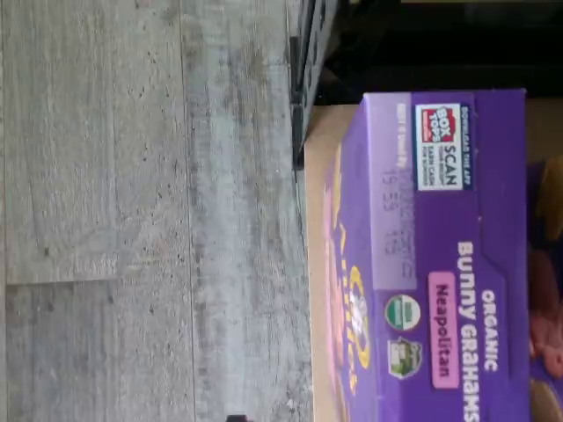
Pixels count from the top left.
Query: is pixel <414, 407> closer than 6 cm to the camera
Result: nope
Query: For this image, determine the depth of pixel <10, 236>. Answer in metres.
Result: 0.415 m
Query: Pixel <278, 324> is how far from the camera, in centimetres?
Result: 41.9 cm
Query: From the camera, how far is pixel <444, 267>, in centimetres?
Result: 15.0 cm
